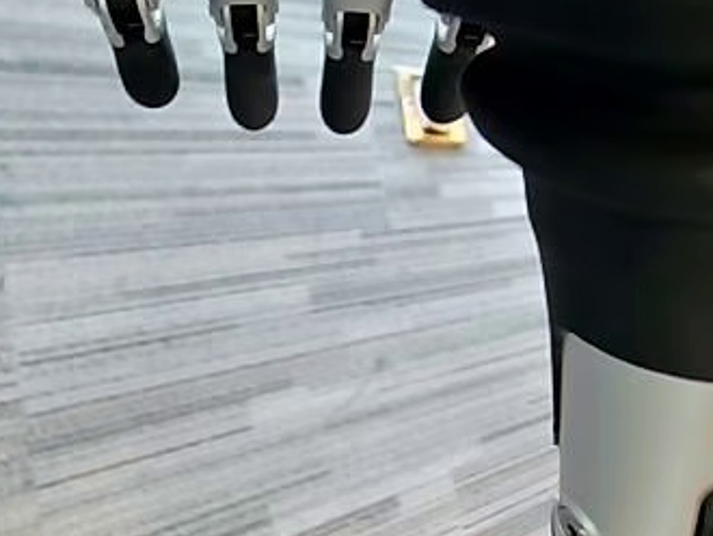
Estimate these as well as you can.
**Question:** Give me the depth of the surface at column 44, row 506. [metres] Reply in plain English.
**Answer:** Looking through the camera, the surface at column 44, row 506 is about 0.572 meters away.

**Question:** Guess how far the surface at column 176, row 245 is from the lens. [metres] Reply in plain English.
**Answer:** The distance from the camera to the surface at column 176, row 245 is 0.687 meters.

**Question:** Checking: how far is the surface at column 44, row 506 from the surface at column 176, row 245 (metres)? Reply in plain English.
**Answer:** The vector from the surface at column 44, row 506 to the surface at column 176, row 245 has a length of 0.273 meters.

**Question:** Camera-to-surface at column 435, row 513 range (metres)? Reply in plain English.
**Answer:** In camera coordinates, the surface at column 435, row 513 has a depth of 0.839 meters.

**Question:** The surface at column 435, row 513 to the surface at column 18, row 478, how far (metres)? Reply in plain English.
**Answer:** Between the surface at column 435, row 513 and the surface at column 18, row 478, the distance is 0.488 meters.

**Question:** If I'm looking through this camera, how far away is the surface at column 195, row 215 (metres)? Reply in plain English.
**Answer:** The surface at column 195, row 215 has a depth from the camera of 0.708 meters.

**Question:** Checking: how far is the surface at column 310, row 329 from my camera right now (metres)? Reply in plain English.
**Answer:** From the lens, the surface at column 310, row 329 is about 0.772 meters away.

